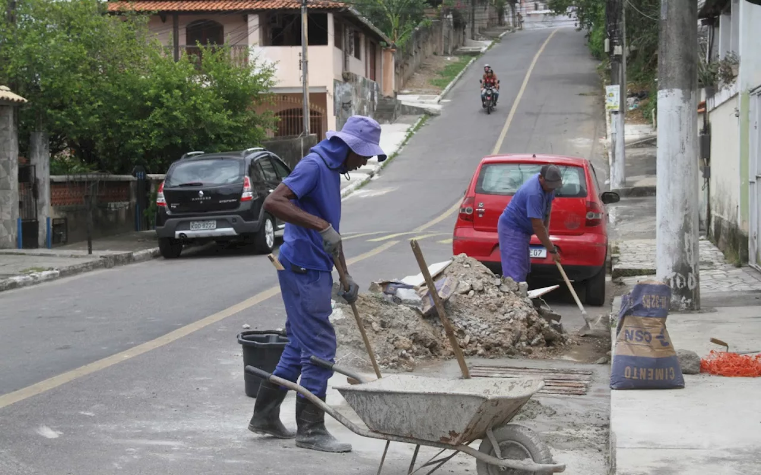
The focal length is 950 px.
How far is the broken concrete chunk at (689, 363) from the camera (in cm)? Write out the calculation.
Opposite edges: (688, 350), (688, 374)
Actual span: about 17.3 cm
Span in the image = 374 - 350 = 24 px
Distance = focal length * actual span / span in the image = 950 * 17.3 / 24 = 684.8 cm
